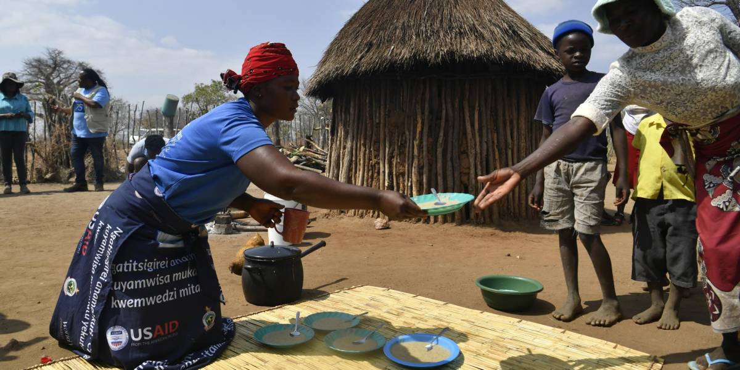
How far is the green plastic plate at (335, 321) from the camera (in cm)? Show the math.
Edge pixels: (303, 321), (360, 321)
Real size parallel to the image plane ≈ 32.4 cm
Apparent size = 360 - 303 = 57 px
Focal length ≈ 470 px
Distance = focal length · real size / apparent size = 470 · 32.4 / 57 = 267.2 cm
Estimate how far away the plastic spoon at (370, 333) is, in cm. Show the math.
Edge pixels: (353, 344), (385, 324)
Real size parallel to the image plane ≈ 18.2 cm
Apparent size = √((385 - 353)² + (344 - 324)²) = 38 px
Distance = focal length · real size / apparent size = 470 · 18.2 / 38 = 225.1 cm
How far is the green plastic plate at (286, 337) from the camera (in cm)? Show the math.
Edge pixels: (253, 335), (314, 335)
Real size parallel to the image plane ≈ 31.4 cm
Apparent size = 314 - 253 = 61 px
Distance = focal length · real size / apparent size = 470 · 31.4 / 61 = 241.9 cm
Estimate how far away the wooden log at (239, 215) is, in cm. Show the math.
Edge pixels: (230, 214), (249, 214)
Real size parallel to the image plane ≈ 24.7 cm
Apparent size = 249 - 230 = 19 px
Distance = focal length · real size / apparent size = 470 · 24.7 / 19 = 611.0 cm
